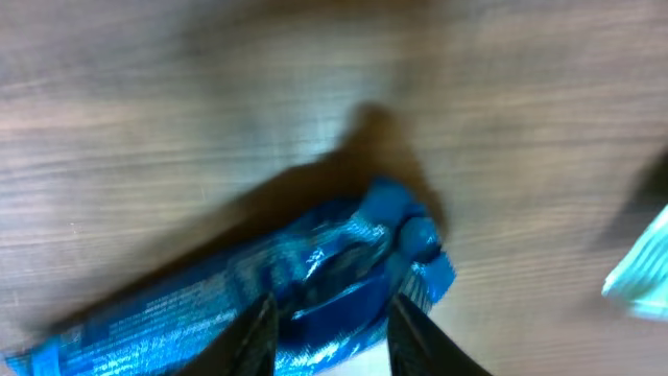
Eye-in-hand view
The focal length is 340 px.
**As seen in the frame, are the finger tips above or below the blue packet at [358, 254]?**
below

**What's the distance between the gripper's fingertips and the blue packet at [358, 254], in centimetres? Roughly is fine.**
2

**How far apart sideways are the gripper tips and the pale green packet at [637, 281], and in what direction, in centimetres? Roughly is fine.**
right 10

